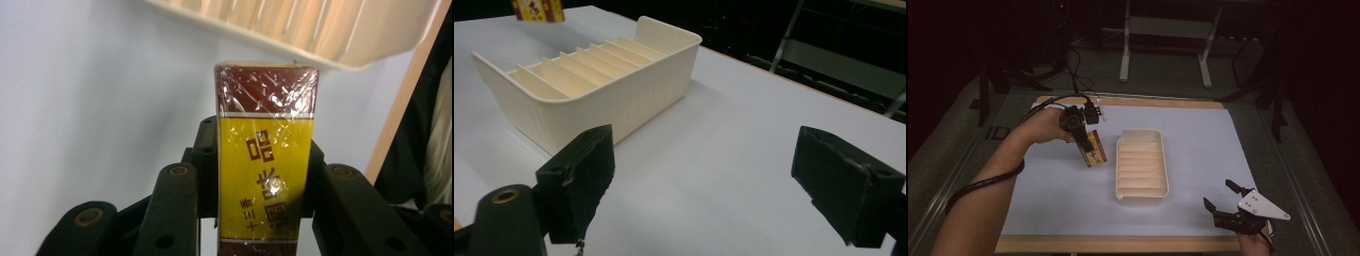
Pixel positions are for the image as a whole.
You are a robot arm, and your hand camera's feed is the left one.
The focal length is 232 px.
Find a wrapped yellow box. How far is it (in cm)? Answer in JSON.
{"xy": [266, 164], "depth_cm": 7.2}
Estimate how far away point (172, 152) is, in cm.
25.9
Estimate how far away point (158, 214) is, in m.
0.057
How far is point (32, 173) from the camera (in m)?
0.250
